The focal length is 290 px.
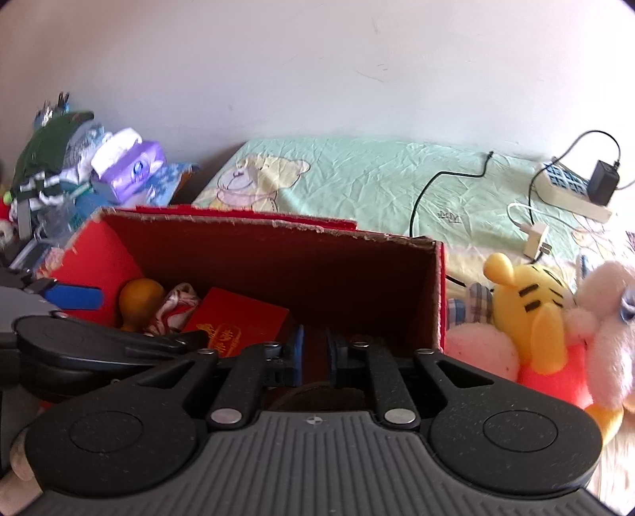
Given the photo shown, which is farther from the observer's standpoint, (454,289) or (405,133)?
(405,133)

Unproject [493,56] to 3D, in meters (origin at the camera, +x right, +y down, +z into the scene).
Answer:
(0.306, -0.346, 0.350)

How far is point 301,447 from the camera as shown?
0.047 m

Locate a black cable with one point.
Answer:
(425, 188)

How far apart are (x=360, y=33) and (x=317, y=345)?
0.481 metres

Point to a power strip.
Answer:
(571, 194)

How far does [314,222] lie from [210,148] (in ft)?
1.825

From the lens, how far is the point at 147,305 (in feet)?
0.813

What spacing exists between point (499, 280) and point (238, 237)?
0.657 ft

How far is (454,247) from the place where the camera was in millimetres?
332

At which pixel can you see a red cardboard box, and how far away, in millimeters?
[438, 301], 134 millimeters

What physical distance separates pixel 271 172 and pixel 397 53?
305mm

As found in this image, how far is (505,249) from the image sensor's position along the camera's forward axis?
32.0 cm

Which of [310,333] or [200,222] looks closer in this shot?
[200,222]

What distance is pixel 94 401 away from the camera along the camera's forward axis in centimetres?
4.9

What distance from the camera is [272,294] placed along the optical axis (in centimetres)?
24.3

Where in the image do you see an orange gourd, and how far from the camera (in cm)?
(139, 299), 24.7 cm

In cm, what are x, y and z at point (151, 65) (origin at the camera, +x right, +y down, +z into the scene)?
(-36.5, -42.6, 47.8)

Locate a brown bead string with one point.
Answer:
(313,391)

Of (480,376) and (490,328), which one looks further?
(490,328)

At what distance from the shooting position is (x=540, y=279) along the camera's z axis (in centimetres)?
17.8

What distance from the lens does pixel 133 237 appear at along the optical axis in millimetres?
242
